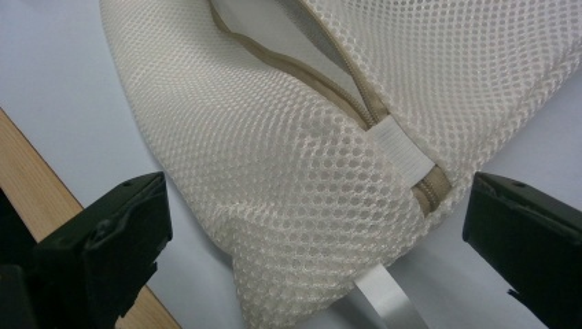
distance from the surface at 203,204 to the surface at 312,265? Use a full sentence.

The distance separating the surface at 203,204 and the surface at 312,265 is roughly 5.8 cm.

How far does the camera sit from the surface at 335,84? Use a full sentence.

In this image, the depth of the surface at 335,84 is roughly 13.2 cm.

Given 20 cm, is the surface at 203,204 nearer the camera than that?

Yes

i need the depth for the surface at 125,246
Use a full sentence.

The camera is separated from the surface at 125,246 by 6.7 cm.

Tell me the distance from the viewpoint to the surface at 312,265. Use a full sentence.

Relative to the camera, the surface at 312,265 sits at a depth of 9.6 cm.

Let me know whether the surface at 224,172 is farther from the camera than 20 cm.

No

